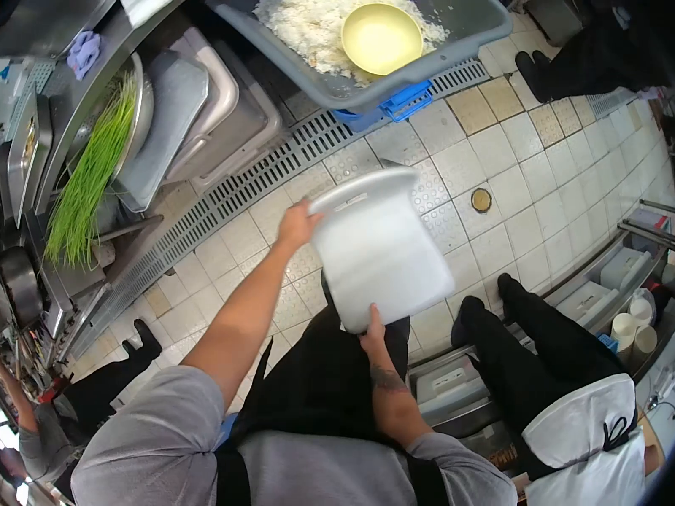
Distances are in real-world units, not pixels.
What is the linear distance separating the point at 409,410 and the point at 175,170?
67.4 cm

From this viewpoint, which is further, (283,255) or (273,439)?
(283,255)

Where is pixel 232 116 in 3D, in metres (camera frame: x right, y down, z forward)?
(-0.320, -0.432, 0.685)

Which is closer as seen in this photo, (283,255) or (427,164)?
(283,255)

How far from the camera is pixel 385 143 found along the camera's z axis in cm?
101.5

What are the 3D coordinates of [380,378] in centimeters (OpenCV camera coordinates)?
(9.3, 25.7, 48.9)

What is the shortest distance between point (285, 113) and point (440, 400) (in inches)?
53.77

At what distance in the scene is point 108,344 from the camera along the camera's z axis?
5.834ft

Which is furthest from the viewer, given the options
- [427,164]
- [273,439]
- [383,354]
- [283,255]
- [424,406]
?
[427,164]

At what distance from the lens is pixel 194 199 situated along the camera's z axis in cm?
119.5

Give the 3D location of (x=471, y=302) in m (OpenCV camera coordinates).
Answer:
(0.648, 0.232, 1.121)

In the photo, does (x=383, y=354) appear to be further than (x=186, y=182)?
No

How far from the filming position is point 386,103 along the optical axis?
1.658 ft

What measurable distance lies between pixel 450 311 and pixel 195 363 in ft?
4.018

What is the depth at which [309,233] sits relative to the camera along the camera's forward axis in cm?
52.2

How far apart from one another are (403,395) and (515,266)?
1037 mm

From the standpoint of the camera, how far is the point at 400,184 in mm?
601

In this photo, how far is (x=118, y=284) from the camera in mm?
1421

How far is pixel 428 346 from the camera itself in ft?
4.107

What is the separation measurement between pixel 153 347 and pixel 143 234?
84.4cm

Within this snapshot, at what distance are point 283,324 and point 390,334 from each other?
757 mm

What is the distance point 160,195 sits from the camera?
121.4 centimetres

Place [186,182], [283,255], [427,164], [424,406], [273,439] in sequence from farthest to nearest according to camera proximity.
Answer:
[186,182] → [427,164] → [424,406] → [283,255] → [273,439]
